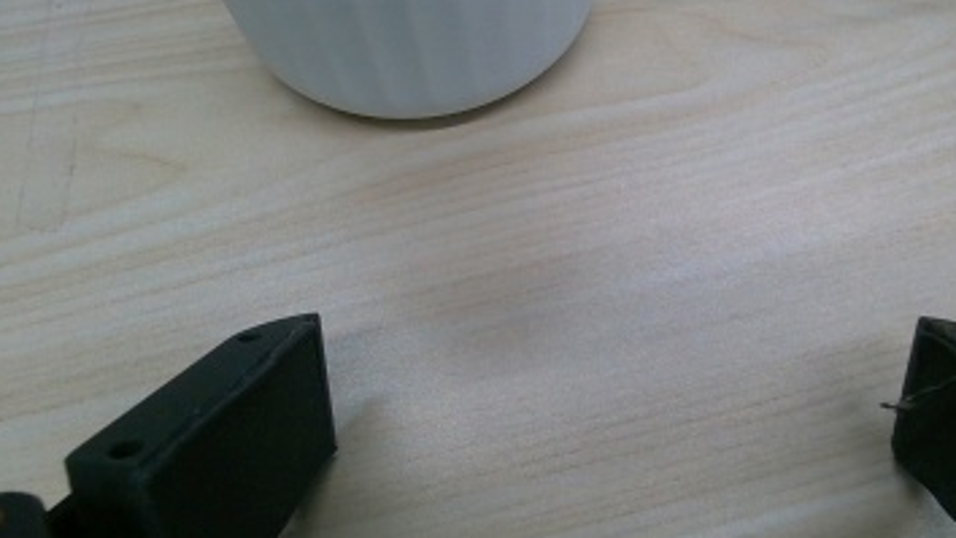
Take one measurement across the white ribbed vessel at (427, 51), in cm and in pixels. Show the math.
Real size ≈ 6.3 cm
Edges: (255, 51), (565, 51)
Apparent size = 565 - 255 = 310 px
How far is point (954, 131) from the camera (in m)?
0.125
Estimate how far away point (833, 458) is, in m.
0.096
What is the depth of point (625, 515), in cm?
9.2
